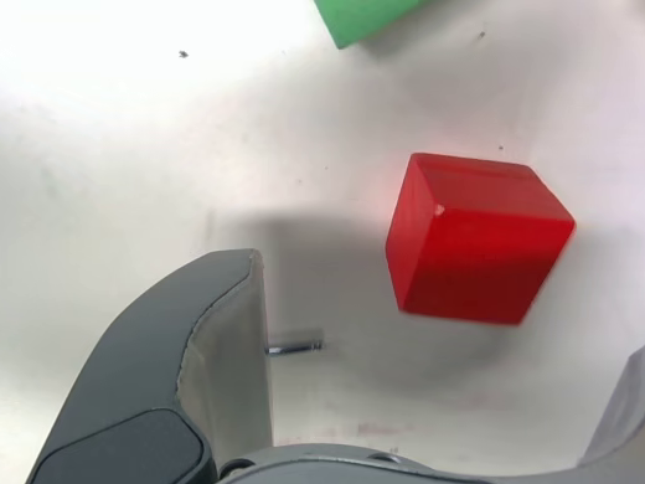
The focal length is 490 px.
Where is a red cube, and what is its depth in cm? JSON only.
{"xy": [480, 232], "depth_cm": 12.8}
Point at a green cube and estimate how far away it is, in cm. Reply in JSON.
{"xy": [351, 19], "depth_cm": 10.4}
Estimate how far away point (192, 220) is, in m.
0.18
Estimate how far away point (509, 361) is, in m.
0.22
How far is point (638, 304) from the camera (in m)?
0.19
